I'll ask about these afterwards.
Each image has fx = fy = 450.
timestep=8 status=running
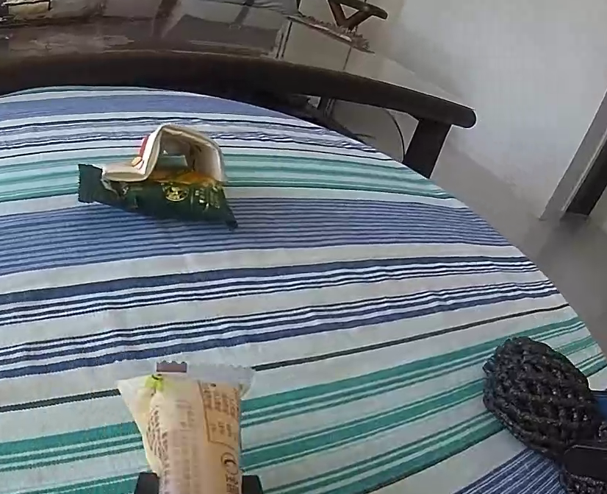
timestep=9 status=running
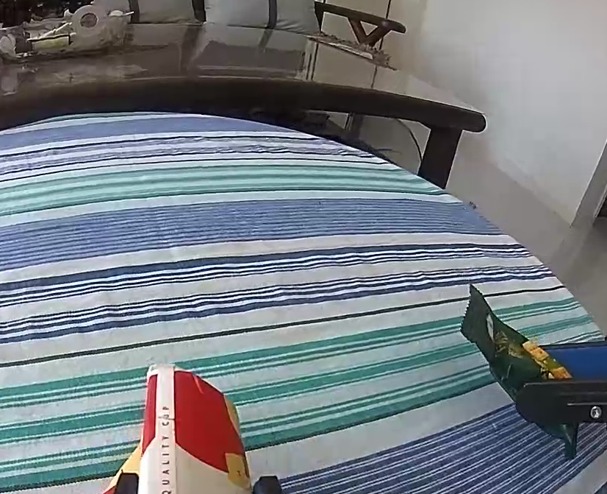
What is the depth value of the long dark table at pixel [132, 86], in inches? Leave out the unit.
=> 18.1
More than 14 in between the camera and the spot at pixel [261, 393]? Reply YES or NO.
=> NO
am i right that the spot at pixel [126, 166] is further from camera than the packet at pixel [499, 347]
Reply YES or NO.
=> YES
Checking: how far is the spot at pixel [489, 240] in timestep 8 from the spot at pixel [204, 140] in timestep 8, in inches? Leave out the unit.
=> 10.2
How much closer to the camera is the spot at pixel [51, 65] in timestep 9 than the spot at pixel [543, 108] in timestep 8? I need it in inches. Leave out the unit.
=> 62.0
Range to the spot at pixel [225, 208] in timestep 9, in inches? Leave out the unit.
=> 11.9
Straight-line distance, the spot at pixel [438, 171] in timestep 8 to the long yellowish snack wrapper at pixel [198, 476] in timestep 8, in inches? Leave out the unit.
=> 82.2
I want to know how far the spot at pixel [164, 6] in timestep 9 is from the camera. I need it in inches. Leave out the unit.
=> 65.9
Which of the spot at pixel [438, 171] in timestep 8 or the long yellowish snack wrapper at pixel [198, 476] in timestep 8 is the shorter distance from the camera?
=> long yellowish snack wrapper at pixel [198, 476] in timestep 8
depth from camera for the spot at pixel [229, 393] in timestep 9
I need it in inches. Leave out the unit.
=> 6.8
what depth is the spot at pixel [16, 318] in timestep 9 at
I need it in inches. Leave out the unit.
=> 7.0
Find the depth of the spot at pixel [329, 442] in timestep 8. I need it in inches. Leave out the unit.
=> 6.1
